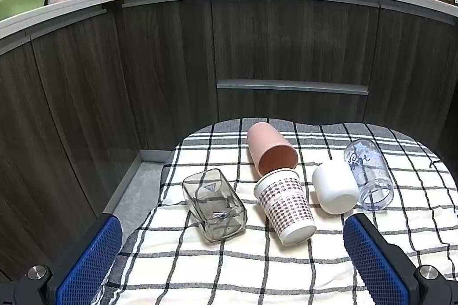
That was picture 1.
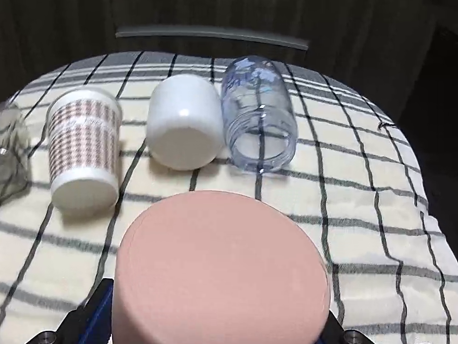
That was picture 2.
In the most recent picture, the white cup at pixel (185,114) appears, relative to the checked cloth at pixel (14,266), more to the right.
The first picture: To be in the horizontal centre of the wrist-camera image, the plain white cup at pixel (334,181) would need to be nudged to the left.
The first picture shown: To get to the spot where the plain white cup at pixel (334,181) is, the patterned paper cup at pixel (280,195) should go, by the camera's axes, 3.4 inches right, 0.5 inches up and 0.7 inches forward.
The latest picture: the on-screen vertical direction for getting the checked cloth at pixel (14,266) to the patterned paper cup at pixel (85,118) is up
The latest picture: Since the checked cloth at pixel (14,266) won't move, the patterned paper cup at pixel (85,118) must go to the left in the image to meet it.
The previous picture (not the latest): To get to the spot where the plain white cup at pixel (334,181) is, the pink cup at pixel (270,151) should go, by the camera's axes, 3.5 inches right, 1.7 inches down and 2.4 inches back.
